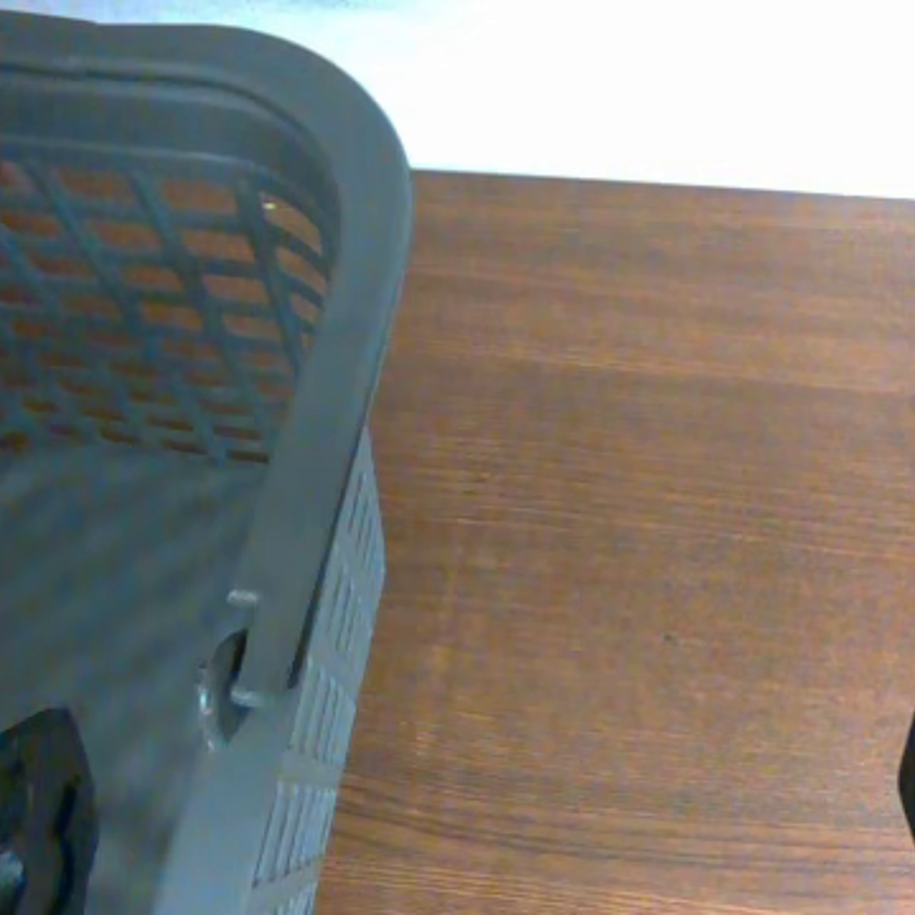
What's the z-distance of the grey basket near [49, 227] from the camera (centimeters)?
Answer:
30 cm.
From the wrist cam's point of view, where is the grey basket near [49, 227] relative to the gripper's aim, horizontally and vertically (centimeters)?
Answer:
Left: 17 cm / up: 2 cm.
